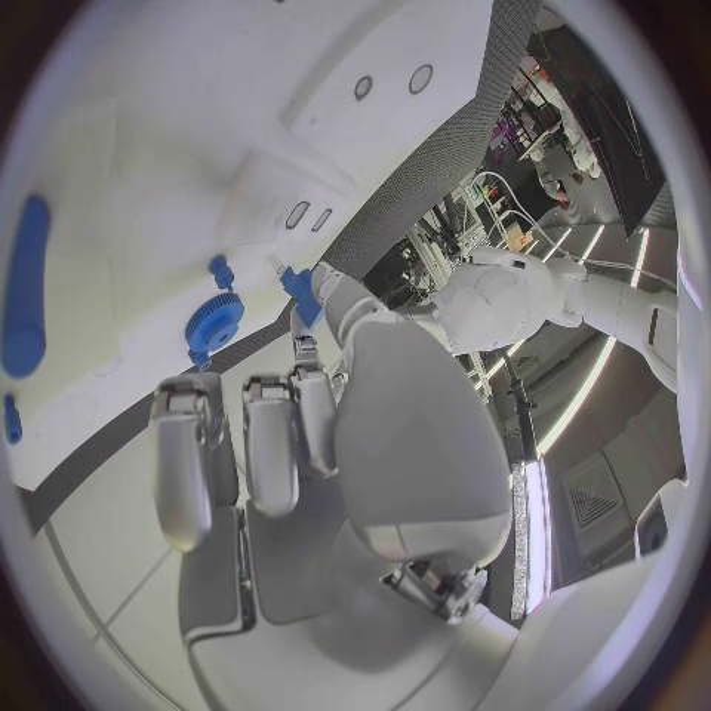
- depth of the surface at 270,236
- approx. 15 cm
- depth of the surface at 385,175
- approx. 18 cm
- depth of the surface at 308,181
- approx. 12 cm
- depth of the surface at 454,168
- approx. 32 cm
